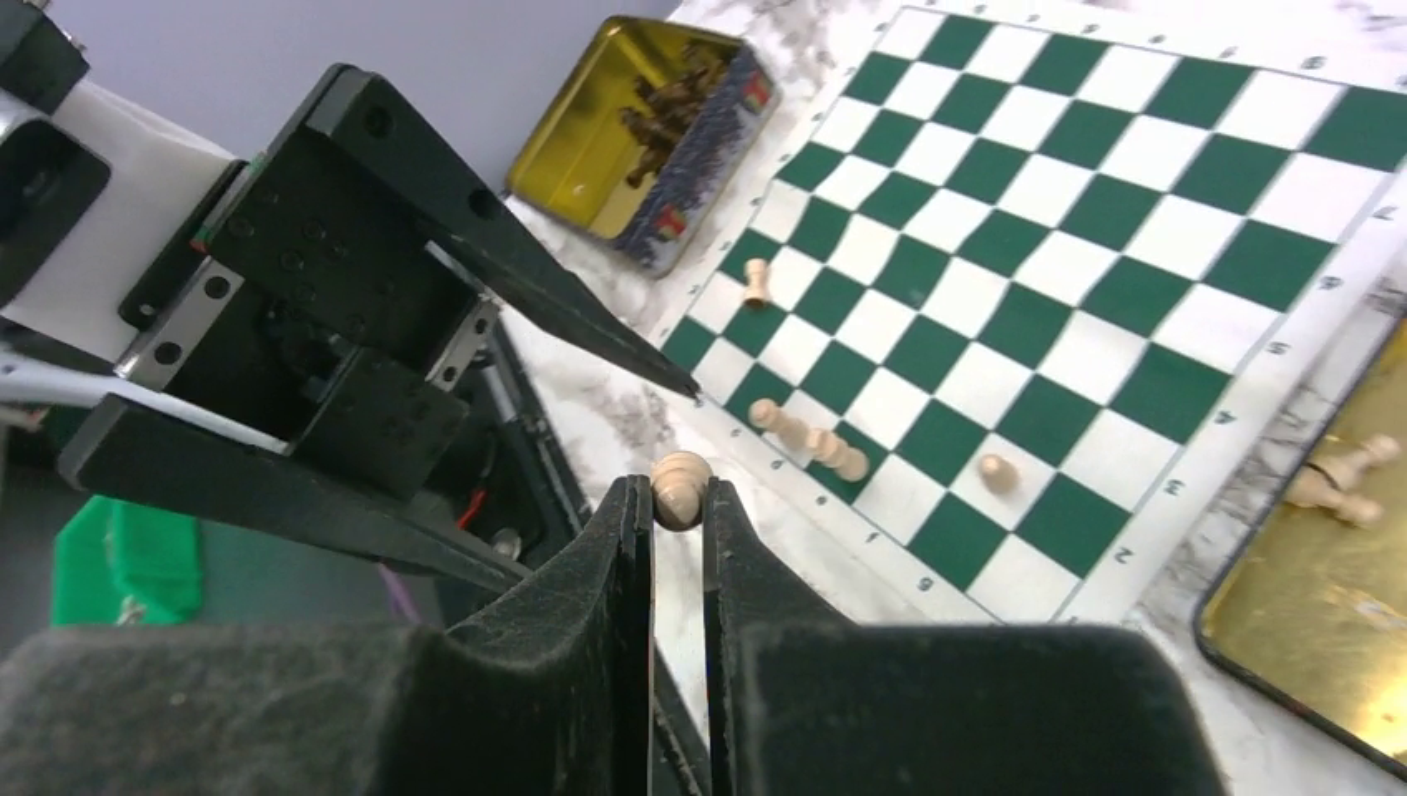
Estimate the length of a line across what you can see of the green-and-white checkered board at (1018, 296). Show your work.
Real span ≈ 32.3 cm
Edge pixels: (839, 538), (1209, 40)
Span in the image = √((1209 − 839)² + (538 − 40)²) = 620 px
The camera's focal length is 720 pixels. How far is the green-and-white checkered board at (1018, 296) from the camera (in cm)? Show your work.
Distance from the camera = focal length × real span ÷ span in the image = 720 × 32.3 ÷ 620 = 37.5 cm
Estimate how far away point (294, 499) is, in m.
0.182
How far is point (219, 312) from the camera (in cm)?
18.4
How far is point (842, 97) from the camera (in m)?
0.492
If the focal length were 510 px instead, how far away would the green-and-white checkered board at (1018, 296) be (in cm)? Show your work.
Distance from the camera = focal length × real span ÷ span in the image = 510 × 32.3 ÷ 620 = 26.6 cm
